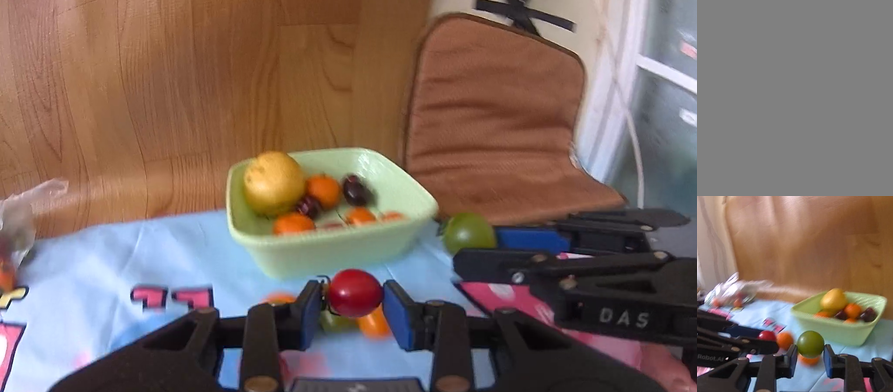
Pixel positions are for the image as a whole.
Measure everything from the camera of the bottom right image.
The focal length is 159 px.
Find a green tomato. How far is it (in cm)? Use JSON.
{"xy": [810, 347], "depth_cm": 13.6}
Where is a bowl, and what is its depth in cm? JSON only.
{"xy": [843, 331], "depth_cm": 25.4}
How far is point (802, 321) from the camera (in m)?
0.30
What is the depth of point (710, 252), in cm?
70.1
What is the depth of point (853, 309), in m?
0.35
